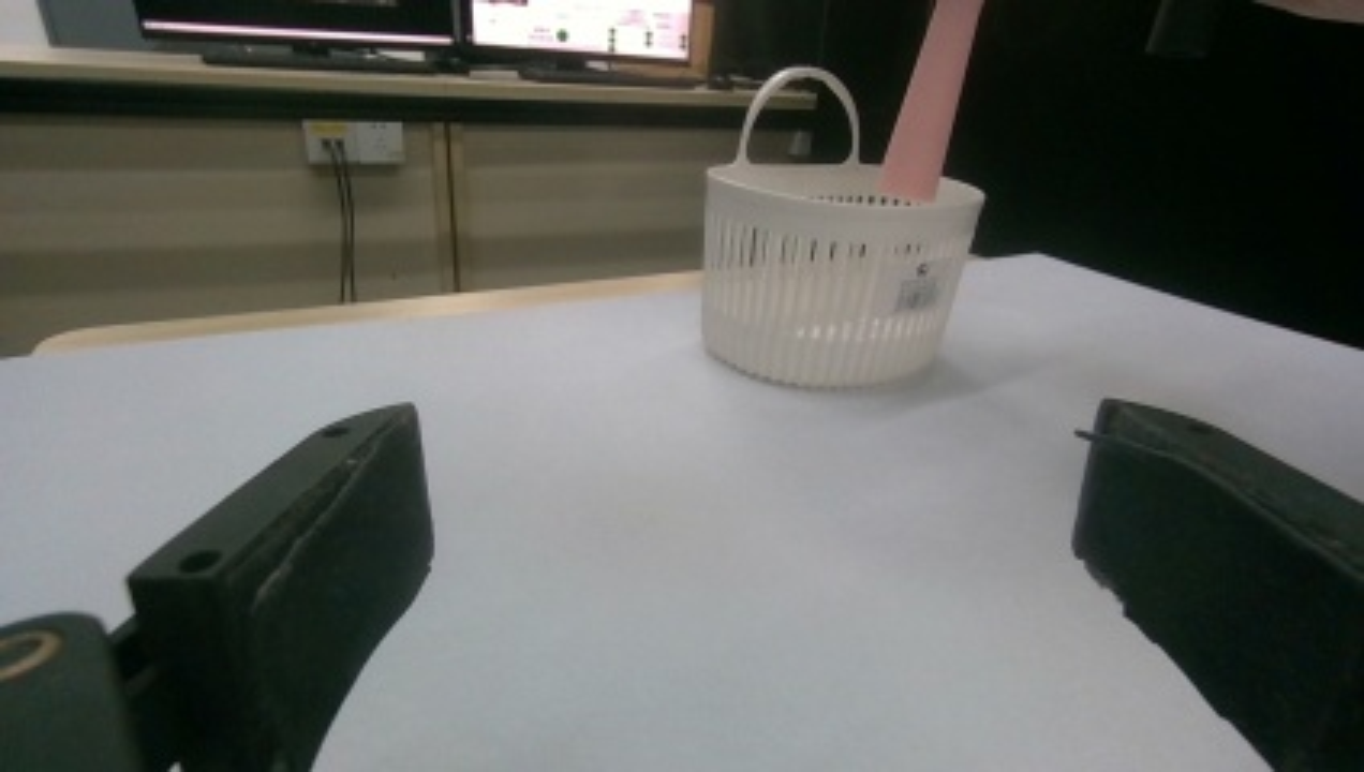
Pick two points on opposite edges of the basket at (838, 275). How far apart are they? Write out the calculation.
Physical span ≈ 14.2 cm
Edges: (704, 197), (959, 277)
Span in pixels = √((959 − 704)² + (277 − 197)²) = 267 px
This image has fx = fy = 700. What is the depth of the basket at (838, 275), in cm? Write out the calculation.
Depth = focal length × physical span ÷ span in pixels = 700 × 14.2 ÷ 267 = 37.2 cm
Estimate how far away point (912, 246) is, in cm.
34.0
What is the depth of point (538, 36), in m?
1.688
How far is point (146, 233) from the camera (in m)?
1.195
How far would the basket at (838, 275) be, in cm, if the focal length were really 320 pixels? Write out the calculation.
Depth = focal length × physical span ÷ span in pixels = 320 × 14.2 ÷ 267 = 17.0 cm
